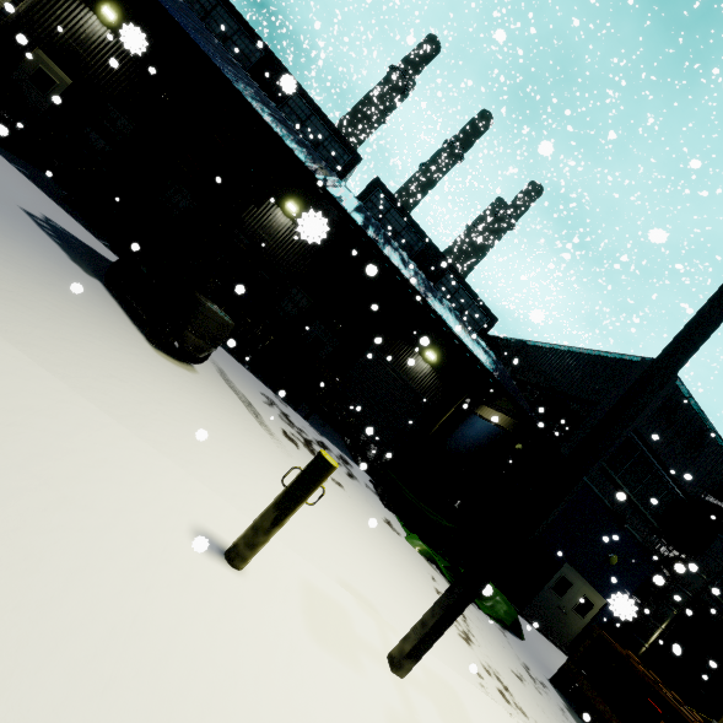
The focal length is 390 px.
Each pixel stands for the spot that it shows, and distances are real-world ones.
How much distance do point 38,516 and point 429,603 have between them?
6.64 m

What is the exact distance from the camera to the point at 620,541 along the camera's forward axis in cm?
1490

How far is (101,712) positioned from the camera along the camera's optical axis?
1.67m

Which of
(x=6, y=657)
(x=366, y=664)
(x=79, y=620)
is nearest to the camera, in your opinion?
(x=6, y=657)

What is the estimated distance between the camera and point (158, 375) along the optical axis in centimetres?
594

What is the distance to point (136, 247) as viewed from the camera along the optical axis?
24.5ft

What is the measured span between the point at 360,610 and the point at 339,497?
3897 millimetres

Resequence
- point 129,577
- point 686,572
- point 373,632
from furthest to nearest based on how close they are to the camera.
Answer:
point 686,572 > point 373,632 > point 129,577

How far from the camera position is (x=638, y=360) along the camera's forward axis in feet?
49.1

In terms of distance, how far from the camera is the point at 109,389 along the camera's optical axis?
440 centimetres

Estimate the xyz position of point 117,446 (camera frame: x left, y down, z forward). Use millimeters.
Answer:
(2073, 720, 3341)

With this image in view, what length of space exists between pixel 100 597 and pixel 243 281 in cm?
1097

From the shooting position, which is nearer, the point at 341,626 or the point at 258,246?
the point at 341,626

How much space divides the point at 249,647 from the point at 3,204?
27.2 ft

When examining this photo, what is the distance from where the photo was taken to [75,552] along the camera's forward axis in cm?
220

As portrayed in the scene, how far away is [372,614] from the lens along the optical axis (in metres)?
4.47

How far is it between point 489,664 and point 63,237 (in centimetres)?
1155

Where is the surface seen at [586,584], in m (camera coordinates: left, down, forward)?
(-8.65, 8.60, 14.94)

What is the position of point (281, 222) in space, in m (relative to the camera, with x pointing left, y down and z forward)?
(3.51, -6.11, 17.43)

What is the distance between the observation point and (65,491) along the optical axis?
2.52 m

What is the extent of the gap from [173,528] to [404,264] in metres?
13.4

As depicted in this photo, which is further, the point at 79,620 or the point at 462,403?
the point at 462,403
